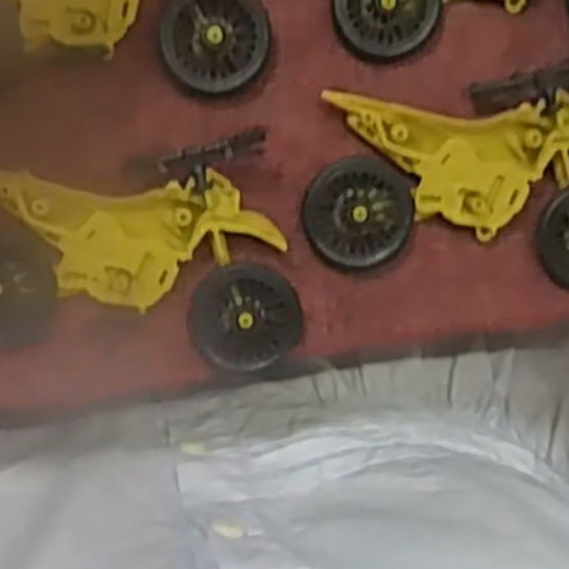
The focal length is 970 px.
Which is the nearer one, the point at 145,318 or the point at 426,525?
the point at 426,525

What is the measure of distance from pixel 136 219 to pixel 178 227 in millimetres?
15

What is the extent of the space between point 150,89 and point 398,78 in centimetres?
8.6

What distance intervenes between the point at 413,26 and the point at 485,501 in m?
0.16

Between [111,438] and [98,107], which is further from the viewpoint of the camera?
[111,438]

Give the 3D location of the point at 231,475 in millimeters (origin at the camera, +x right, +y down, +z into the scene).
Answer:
(-19, 70, 358)

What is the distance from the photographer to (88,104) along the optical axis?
32.7 centimetres

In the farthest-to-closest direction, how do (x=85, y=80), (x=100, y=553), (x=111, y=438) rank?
(x=111, y=438), (x=85, y=80), (x=100, y=553)

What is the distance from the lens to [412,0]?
1.095ft

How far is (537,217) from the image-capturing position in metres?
0.34

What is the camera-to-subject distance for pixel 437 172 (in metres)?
0.34

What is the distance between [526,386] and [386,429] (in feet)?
0.32

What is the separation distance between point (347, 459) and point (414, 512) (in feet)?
0.17

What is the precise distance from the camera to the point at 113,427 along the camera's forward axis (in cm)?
39.7

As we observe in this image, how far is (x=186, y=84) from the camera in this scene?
328mm

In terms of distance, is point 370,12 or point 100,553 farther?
point 370,12

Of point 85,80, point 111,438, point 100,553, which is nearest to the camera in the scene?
point 100,553

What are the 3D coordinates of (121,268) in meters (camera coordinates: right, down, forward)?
(-0.055, -0.005, 0.327)

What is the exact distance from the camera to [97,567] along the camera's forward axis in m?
0.28

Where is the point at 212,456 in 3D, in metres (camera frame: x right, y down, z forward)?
(-0.027, 0.066, 0.372)

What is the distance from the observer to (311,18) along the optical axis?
1.091ft

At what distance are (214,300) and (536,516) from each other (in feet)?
0.41

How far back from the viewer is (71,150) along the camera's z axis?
328 millimetres
